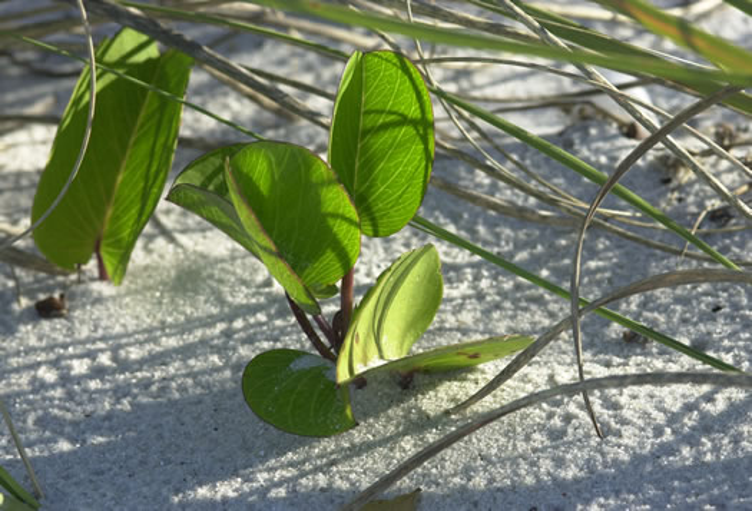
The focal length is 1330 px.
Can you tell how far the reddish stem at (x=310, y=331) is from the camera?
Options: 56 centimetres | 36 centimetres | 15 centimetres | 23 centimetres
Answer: 36 centimetres
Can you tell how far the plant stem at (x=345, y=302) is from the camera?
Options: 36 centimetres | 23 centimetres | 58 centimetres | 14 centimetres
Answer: 36 centimetres
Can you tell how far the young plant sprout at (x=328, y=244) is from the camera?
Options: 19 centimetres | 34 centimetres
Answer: 34 centimetres
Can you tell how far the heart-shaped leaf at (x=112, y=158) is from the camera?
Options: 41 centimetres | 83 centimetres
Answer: 41 centimetres
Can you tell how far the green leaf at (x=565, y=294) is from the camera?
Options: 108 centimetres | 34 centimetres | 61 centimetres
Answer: 34 centimetres
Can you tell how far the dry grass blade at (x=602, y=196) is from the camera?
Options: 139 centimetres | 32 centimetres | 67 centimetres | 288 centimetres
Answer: 32 centimetres
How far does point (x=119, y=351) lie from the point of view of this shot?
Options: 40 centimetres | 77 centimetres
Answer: 40 centimetres
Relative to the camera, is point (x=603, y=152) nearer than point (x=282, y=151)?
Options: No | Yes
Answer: No
